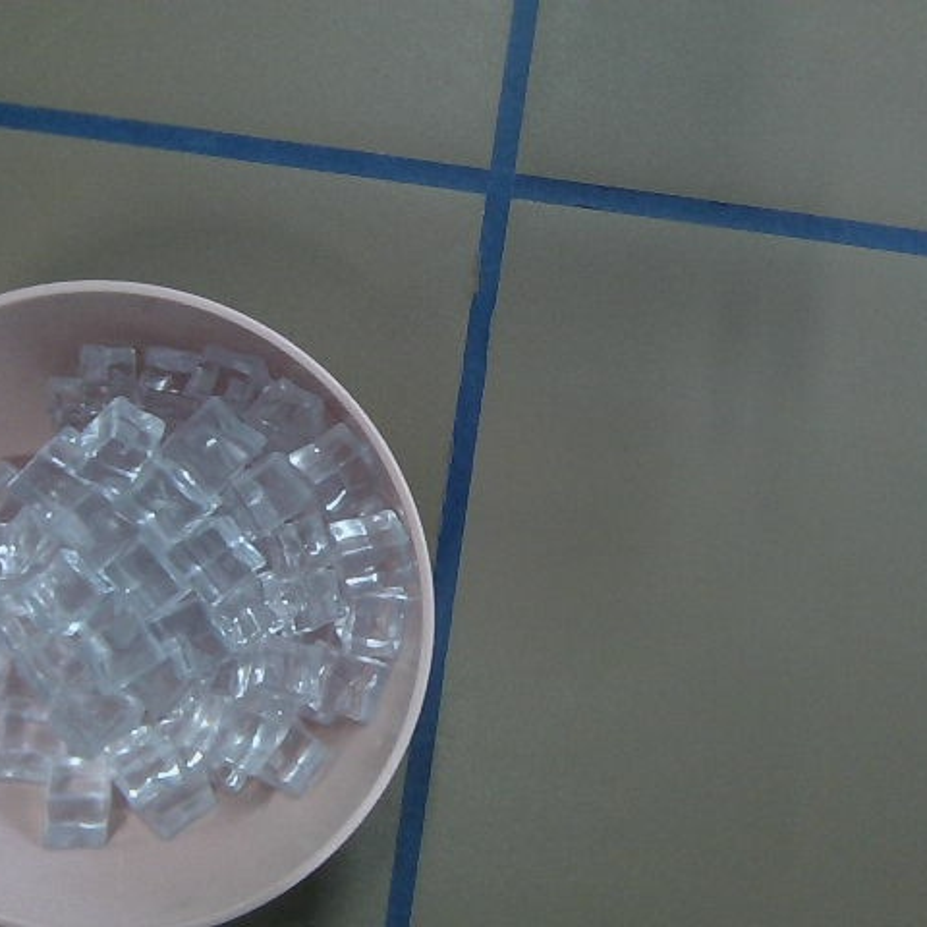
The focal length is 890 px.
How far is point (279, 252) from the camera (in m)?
0.36
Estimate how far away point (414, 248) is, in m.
0.36
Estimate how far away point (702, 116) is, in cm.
36.2
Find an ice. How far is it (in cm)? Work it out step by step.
Position in the image: (76, 800)
Edge pixels: (75, 846), (80, 757)
Span in the image = √((80 − 75)² + (846 − 757)²) = 89 px
Actual span ≈ 3.0 cm
Distance = focal length × actual span ÷ span in the image = 890 × 3.0 ÷ 89 = 30.0 cm
